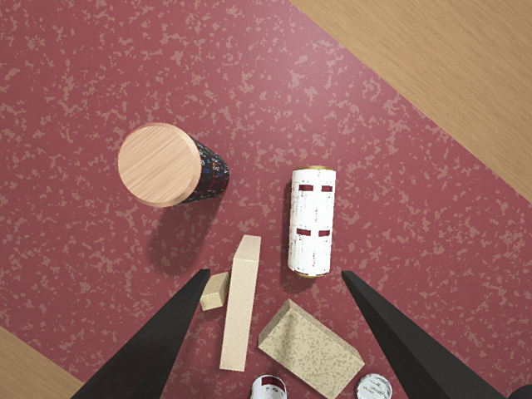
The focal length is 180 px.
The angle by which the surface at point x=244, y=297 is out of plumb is 90 deg.
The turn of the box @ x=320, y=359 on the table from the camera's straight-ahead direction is 51 deg.
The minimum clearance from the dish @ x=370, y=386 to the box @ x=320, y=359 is 1.1 in.
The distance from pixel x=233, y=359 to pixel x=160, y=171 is 7.6 in.
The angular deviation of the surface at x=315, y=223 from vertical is 88 deg.
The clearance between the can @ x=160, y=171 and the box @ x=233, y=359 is 2.6 in.
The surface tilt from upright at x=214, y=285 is 0 deg.
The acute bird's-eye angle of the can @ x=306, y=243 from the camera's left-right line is 88 deg.
